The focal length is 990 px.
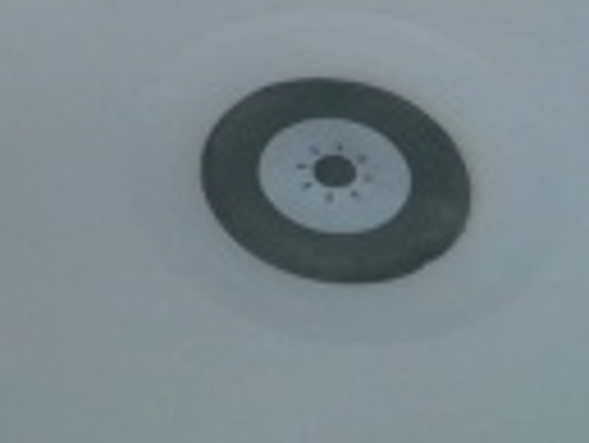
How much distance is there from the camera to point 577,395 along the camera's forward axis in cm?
6.3

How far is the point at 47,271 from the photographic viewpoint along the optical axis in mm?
64

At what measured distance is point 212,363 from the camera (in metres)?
0.061

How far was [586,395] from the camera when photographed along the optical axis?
6.3 cm

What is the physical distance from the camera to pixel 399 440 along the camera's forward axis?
60mm

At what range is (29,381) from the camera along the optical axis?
6.0 cm

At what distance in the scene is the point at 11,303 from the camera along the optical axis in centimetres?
6.3

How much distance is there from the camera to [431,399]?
0.202 ft

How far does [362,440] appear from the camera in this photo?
2.35 inches
